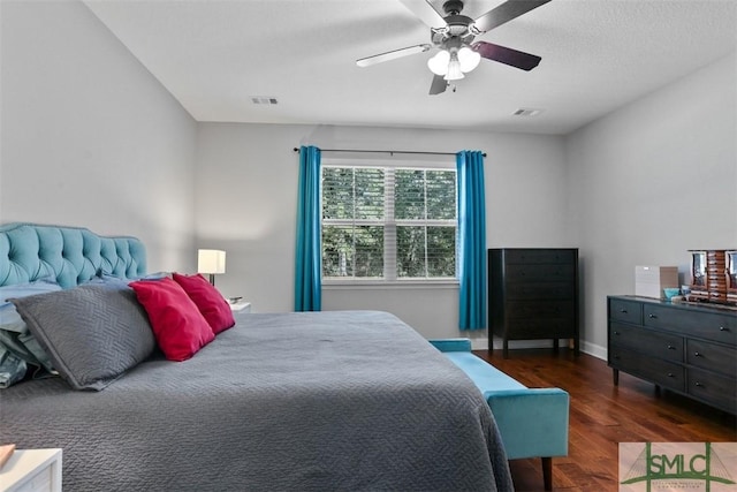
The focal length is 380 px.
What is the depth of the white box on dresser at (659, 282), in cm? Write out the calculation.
Opposite edges: (634, 282), (679, 282)
True size ~ 36.9 cm
Size in the image = 679 - 634 = 45 px
Depth = focal length * true size / size in the image = 380 * 36.9 / 45 = 311.6 cm
